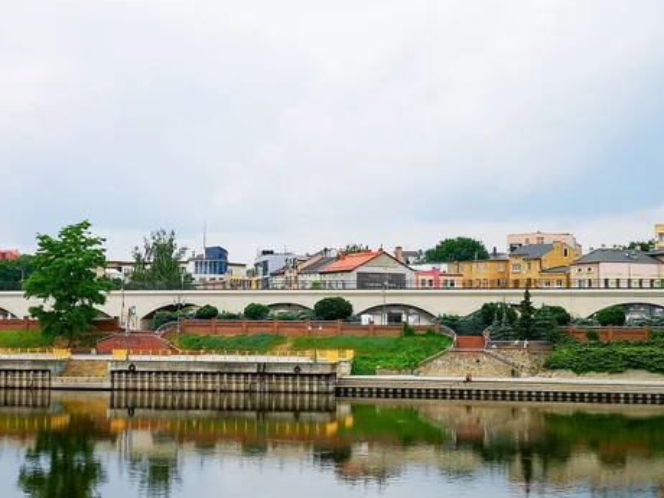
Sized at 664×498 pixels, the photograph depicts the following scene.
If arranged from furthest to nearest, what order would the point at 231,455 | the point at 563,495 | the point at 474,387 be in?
1. the point at 474,387
2. the point at 231,455
3. the point at 563,495

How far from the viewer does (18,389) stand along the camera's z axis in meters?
77.6

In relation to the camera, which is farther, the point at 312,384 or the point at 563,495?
the point at 312,384

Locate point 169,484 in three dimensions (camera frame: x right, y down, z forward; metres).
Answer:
(-7.30, 10.58, 44.87)

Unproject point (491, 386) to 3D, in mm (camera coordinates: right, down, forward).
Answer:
(11327, 9743, 71301)

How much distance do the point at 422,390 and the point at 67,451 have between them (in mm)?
28091

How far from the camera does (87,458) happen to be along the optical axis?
1995 inches

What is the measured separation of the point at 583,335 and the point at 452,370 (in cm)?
1110

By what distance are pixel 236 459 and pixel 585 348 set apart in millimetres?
35799

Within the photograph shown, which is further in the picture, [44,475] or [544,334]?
[544,334]

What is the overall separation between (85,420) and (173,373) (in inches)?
548

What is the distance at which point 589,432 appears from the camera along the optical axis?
5706cm

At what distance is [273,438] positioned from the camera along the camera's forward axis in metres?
57.0

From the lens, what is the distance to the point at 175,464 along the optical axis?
161 feet

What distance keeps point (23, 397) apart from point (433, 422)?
3283cm

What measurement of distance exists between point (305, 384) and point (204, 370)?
8.01m

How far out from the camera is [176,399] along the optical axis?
7399 centimetres

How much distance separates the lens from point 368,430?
191 ft

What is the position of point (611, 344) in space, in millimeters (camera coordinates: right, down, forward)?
(21402, 7305, 77106)

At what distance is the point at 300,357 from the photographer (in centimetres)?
7647

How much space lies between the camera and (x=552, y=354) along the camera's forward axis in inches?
3028

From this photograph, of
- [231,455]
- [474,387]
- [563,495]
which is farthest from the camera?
[474,387]

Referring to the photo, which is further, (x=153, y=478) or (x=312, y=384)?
(x=312, y=384)
